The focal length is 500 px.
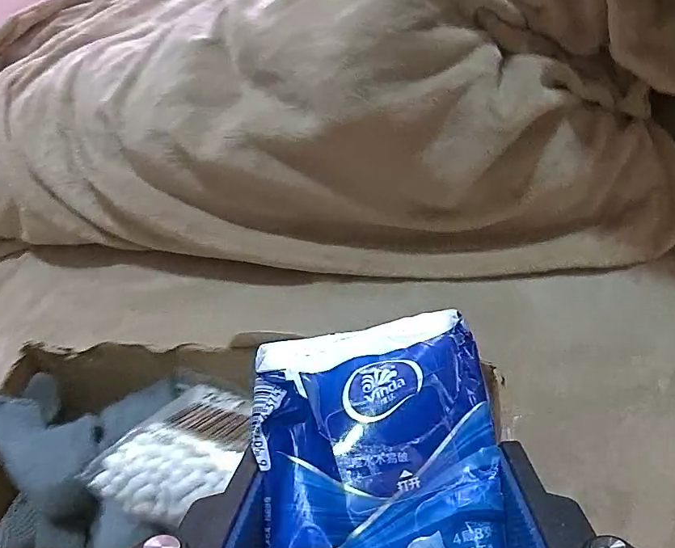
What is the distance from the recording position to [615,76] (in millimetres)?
284

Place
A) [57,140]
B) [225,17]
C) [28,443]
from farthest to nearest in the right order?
1. [57,140]
2. [225,17]
3. [28,443]

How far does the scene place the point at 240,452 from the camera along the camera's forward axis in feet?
0.51

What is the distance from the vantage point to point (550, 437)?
0.22 m

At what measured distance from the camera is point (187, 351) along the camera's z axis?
0.21 m

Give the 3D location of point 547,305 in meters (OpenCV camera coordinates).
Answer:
(0.127, 0.018, 0.283)

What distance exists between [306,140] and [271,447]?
0.708 ft

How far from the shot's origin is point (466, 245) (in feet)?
1.04

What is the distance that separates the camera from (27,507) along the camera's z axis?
20.9 cm

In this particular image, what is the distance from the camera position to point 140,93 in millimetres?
346

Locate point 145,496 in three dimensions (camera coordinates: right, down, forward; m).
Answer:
(-0.069, 0.076, 0.153)

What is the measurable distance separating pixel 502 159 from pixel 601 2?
12.3 centimetres

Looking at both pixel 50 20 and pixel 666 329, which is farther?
pixel 50 20

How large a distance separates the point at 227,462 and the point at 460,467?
3.27 inches

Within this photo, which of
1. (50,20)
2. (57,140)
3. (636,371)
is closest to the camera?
(636,371)

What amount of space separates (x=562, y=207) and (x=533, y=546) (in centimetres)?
26.4

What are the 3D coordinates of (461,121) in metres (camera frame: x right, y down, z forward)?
(0.069, -0.088, 0.270)

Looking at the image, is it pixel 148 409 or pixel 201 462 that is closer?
pixel 201 462

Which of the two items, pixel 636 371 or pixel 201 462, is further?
pixel 636 371

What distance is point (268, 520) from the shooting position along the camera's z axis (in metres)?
0.10

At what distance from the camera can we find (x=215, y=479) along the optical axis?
14.8cm

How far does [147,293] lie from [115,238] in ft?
0.23
